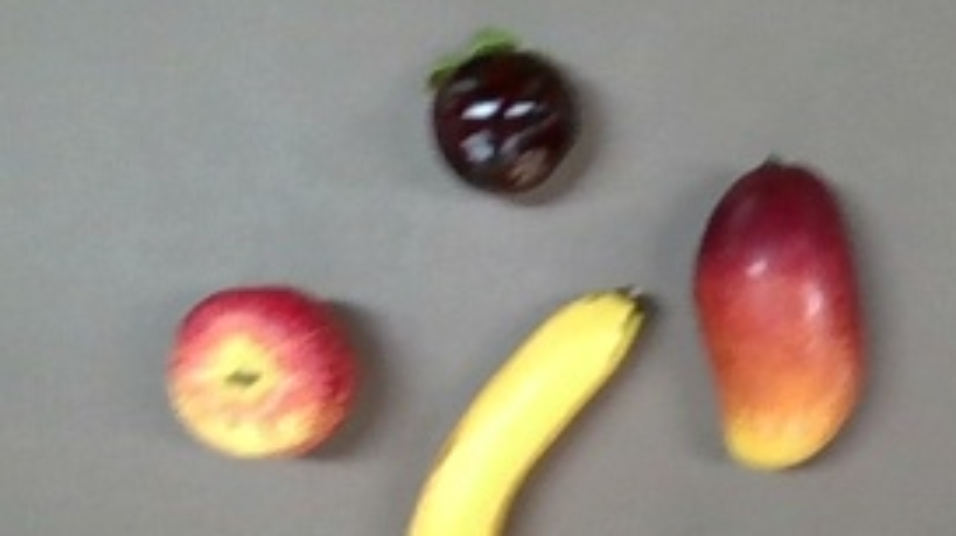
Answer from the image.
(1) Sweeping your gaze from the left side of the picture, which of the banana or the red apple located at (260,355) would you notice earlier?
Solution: the red apple
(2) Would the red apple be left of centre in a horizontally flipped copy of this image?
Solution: no
